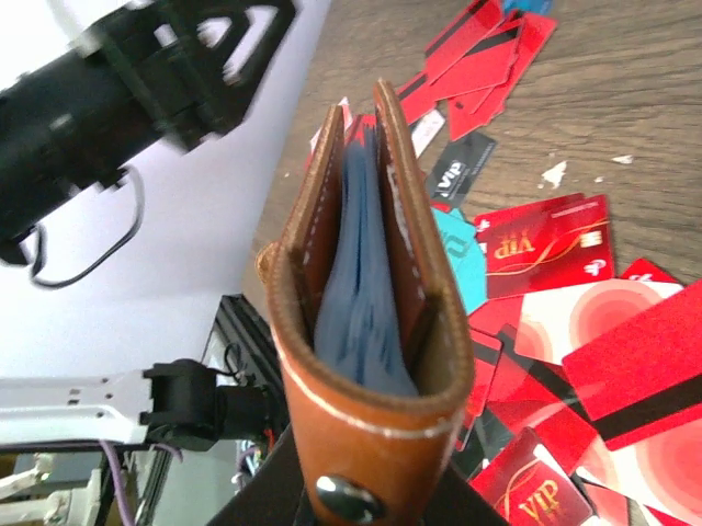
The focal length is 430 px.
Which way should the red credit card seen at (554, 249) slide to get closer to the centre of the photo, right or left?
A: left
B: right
A
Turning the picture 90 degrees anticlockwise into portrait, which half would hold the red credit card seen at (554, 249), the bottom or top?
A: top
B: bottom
A
